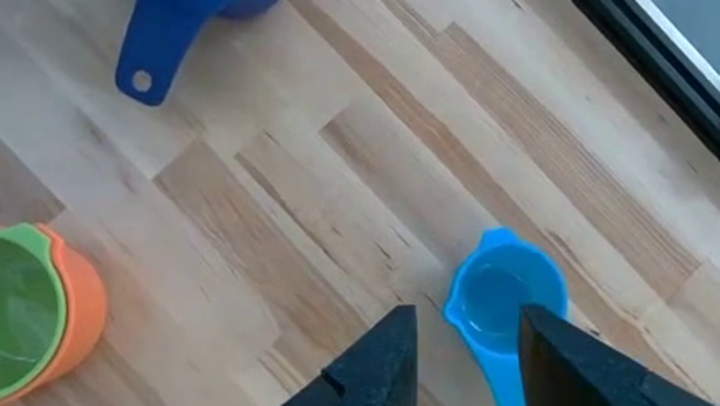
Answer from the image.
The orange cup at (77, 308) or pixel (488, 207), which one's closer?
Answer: orange cup at (77, 308)
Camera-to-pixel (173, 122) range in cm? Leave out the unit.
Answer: 33.9
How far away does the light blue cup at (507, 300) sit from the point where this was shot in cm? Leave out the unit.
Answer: 30.1
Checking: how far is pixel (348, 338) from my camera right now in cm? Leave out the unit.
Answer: 32.2
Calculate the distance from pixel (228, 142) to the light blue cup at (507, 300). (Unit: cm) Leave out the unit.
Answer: 19.0
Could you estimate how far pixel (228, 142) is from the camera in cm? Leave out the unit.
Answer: 33.8
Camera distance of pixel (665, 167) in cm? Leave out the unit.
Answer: 33.7
